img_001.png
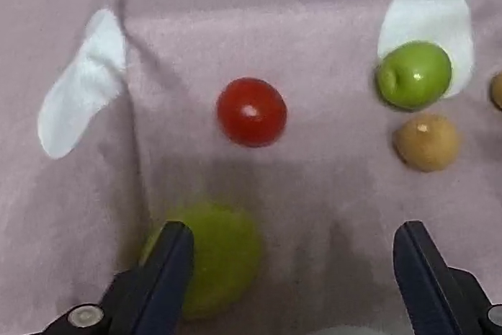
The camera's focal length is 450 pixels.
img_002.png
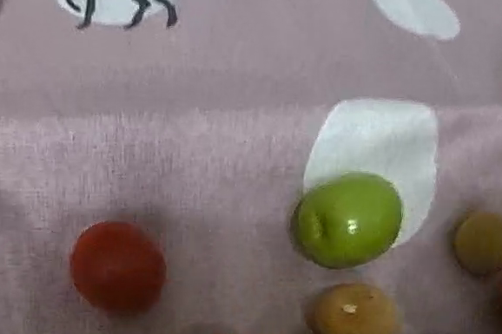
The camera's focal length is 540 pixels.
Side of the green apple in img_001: right.
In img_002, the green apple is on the right.
